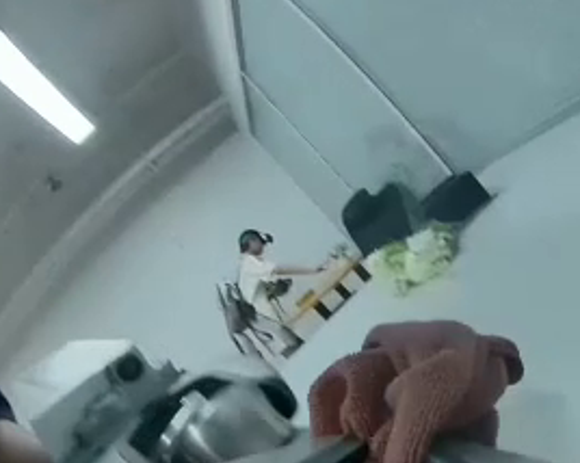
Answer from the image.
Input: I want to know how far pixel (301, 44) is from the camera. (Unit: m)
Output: about 1.603 m
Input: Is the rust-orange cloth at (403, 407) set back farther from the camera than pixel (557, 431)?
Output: no
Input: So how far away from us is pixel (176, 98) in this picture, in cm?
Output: about 358.2 cm
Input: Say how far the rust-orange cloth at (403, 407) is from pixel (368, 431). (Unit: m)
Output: about 0.014 m
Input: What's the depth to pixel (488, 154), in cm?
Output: about 103.5 cm
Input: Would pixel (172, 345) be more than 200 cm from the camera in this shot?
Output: yes
